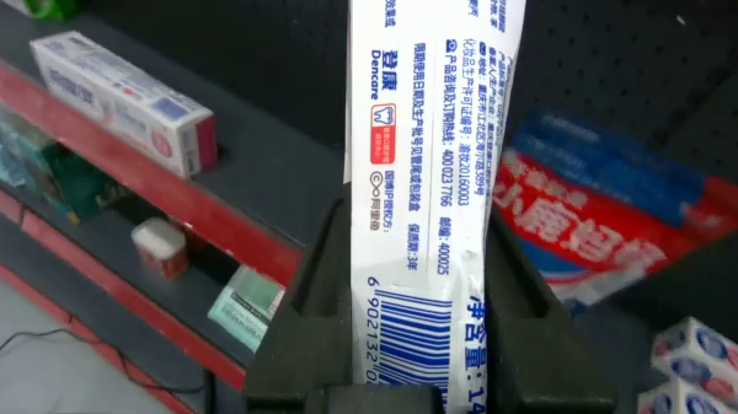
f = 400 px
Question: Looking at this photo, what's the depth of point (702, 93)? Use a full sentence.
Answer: The camera's distance to point (702, 93) comes out to 0.418 metres.

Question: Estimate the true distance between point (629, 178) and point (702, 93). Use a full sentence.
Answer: Going straight from point (629, 178) to point (702, 93) covers 0.260 metres.

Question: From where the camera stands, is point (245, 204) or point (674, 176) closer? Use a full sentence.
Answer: Measured from the camera, the closer of point (245, 204) and point (674, 176) is point (674, 176).

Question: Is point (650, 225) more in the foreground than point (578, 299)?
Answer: Yes

